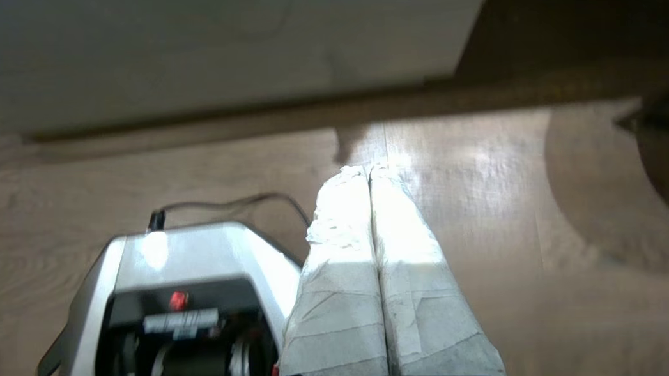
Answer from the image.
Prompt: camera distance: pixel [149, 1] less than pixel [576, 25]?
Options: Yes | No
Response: Yes

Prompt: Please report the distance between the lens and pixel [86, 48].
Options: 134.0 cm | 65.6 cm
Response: 65.6 cm

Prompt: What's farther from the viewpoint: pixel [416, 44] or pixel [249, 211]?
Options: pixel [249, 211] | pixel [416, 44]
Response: pixel [249, 211]

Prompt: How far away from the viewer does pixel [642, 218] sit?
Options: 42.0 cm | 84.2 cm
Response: 84.2 cm

